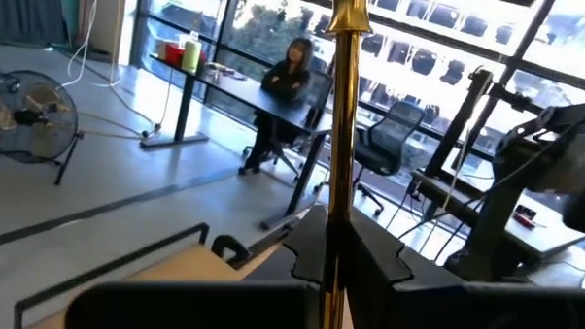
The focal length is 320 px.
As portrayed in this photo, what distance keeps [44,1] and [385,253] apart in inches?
195.81

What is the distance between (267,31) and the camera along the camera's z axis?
12.138 ft

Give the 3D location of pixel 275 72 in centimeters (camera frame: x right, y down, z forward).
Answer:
(-15.0, -82.3, 280.9)

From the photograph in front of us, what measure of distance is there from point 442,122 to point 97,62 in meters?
4.415

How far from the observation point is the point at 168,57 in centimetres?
237.3

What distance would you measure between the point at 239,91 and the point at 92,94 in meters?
2.028

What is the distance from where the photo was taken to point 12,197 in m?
1.766

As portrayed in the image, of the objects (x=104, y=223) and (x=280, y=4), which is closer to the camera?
(x=104, y=223)

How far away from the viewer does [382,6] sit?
3088 mm

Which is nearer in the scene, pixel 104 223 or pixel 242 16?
pixel 104 223

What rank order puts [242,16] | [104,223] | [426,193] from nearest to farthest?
1. [426,193]
2. [104,223]
3. [242,16]

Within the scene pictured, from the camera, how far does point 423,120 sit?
312.9 centimetres

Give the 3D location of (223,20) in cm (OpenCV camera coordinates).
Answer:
(-84.9, -178.8, 391.7)

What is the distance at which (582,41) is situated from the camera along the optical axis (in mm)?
2445

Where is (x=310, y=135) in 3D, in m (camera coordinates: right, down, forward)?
(0.116, -0.185, 1.999)

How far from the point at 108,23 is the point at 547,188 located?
4.932 metres

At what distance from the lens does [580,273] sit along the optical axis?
93.8 centimetres

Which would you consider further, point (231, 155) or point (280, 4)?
point (280, 4)

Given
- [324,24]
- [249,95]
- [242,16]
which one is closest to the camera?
[249,95]

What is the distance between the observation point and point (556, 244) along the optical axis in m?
0.913

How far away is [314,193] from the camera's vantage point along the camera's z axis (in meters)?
2.964

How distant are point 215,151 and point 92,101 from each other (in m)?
1.359
